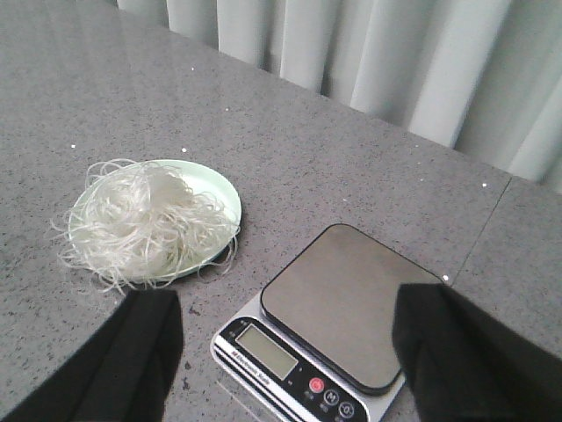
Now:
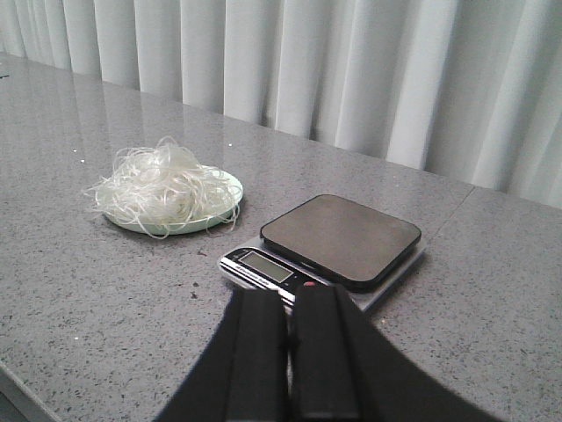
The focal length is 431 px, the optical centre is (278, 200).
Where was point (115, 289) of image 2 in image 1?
hidden
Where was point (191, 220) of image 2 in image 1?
[181, 269]
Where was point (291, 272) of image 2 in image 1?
[296, 362]
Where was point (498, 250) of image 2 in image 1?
[531, 291]
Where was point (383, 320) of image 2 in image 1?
[397, 421]
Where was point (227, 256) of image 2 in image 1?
[222, 333]
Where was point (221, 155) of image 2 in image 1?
[216, 129]
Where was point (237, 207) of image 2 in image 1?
[234, 239]
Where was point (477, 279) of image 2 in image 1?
hidden
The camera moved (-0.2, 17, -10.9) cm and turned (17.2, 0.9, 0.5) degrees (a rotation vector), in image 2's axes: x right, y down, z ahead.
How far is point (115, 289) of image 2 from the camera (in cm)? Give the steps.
Same point in image 1: hidden, so can't triangulate
Depth by eye ≈ 41.6 cm
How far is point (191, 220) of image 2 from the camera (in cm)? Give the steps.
Same point in image 1: (181, 269)
Lens distortion: small
Corrected for the turn = (181, 269) rotated by (-17.2, -0.9, -0.5) degrees = (165, 415)
Disparity in y = 415 − 220 = 195 px
Pixels from centre = 415 − 200 = 215 px
Depth = (focal length × move down − pixels from centre × move ahead) / disparity = (431 × 17 − 215 × (-10.9)) / 195 = (7327 − (-2343.5)) / 195 = 9670.5 / 195 = 49.6 cm
